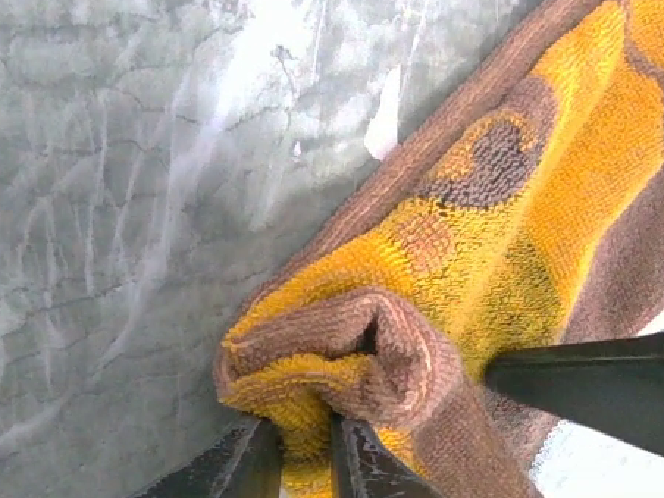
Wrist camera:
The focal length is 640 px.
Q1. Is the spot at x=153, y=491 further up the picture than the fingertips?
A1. no

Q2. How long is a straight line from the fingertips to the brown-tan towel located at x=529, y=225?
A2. 0.079 metres

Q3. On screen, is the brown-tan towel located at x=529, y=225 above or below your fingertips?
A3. above

